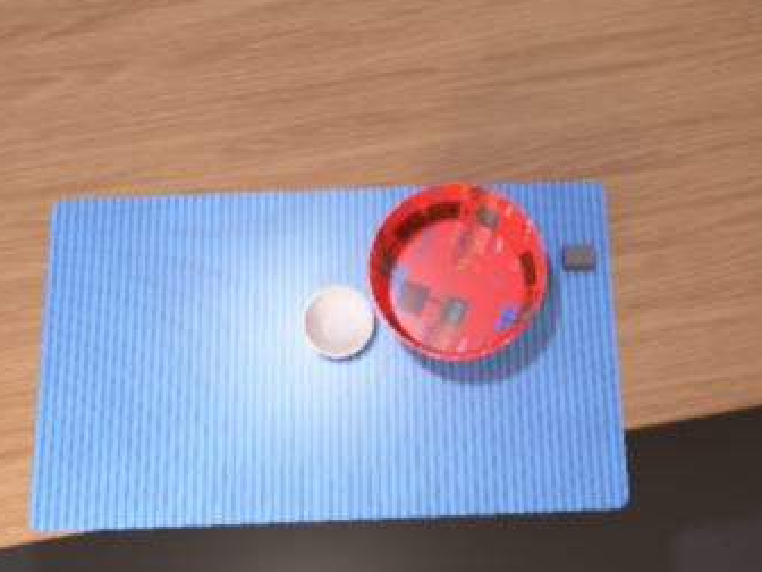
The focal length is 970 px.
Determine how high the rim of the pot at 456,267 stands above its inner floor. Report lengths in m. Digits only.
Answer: 0.094
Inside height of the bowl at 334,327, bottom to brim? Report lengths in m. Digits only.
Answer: 0.022
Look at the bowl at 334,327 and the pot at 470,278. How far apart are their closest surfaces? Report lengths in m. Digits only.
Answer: 0.015
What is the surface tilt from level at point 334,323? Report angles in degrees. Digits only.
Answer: 2
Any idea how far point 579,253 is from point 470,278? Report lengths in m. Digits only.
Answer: 0.134
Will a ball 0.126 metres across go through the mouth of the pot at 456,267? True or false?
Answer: True.
